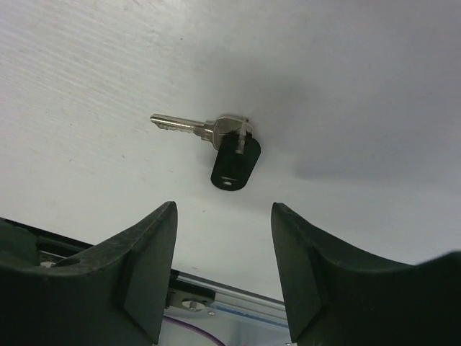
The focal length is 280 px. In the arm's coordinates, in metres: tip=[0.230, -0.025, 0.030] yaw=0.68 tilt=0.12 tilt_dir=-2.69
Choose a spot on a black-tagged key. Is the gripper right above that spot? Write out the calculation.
Black-tagged key: pixel (233, 169)
Going straight down, the gripper lands at: (228, 176)
Error right in the picture ≈ 0.003 m
Error up in the picture ≈ 0.007 m
Picture right, in the arm's axes = (cos(yaw), sin(yaw)) = (cos(0.68), sin(0.68)) = (0.778, 0.629)
Picture up, in the arm's axes = (-sin(yaw), cos(yaw)) = (-0.629, 0.778)
Move = error right × picture right + error up × picture up = 0.003 × (0.778, 0.629) + 0.007 × (-0.629, 0.778) = (-0.002, 0.007) m
Goal = tip + move = (0.230, -0.025) + (-0.002, 0.007) = (0.228, -0.018) m
Distance to move = √((-0.002)² + 0.007²) = 0.007 m
Lined up (within 0.02 m)? 0.007 < 0.02, so yes
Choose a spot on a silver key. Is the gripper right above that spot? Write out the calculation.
Silver key: pixel (212, 131)
Going straight down, the gripper lands at: (228, 176)
Error right in the picture ≈ -0.009 m
Error up in the picture ≈ 0.029 m
Picture right, in the arm's axes = (cos(yaw), sin(yaw)) = (cos(0.68), sin(0.68)) = (0.778, 0.629)
Picture up, in the arm's axes = (-sin(yaw), cos(yaw)) = (-0.629, 0.778)
Move = error right × picture right + error up × picture up = -0.009 × (0.778, 0.629) + 0.029 × (-0.629, 0.778) = (-0.025, 0.017) m
Goal = tip + move = (0.230, -0.025) + (-0.025, 0.017) = (0.205, -0.008) m
Distance to move = √((-0.025)² + 0.017²) = 0.030 m
Lined up (within 0.02 m)? 0.030 ≥ 0.02, so no
